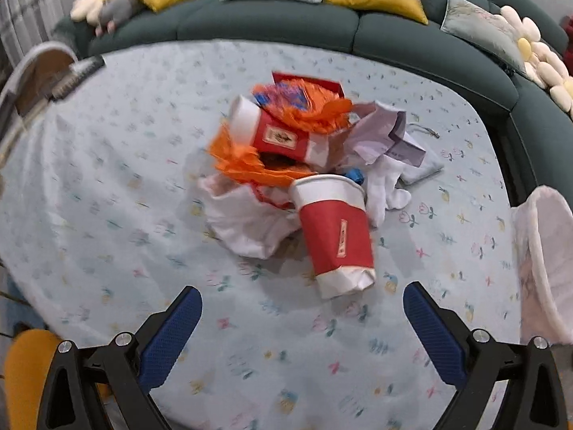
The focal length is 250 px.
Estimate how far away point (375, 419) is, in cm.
14.6
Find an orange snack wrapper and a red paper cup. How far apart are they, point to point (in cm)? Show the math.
Orange snack wrapper: at (240, 163), depth ≈ 19.2 cm
Red paper cup: at (330, 203), depth ≈ 17.8 cm
Difference across the image ≈ 7.7 cm
Depth difference = 19.2 − 17.8 = 1.4 cm
Total distance = √(difference across the image² + depth difference²) = √(7.7² + 1.4²) = 7.8 cm
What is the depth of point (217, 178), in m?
0.210
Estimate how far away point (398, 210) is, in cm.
24.4
